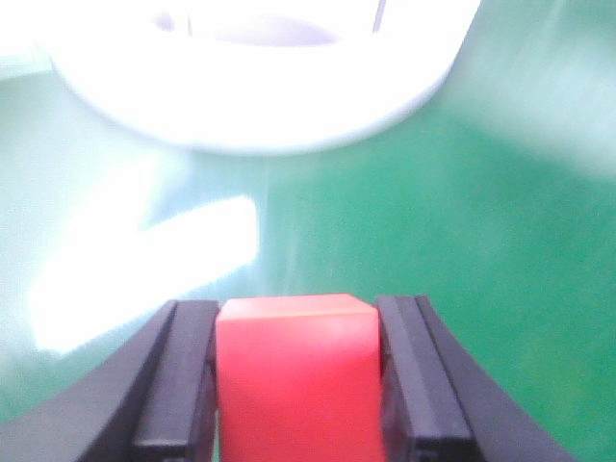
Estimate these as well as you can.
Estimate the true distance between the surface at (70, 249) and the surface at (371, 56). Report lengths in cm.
31.0 cm
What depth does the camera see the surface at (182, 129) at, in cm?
45.2 cm
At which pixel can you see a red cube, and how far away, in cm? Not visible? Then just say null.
(294, 385), 10.4 cm
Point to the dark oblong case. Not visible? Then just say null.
null
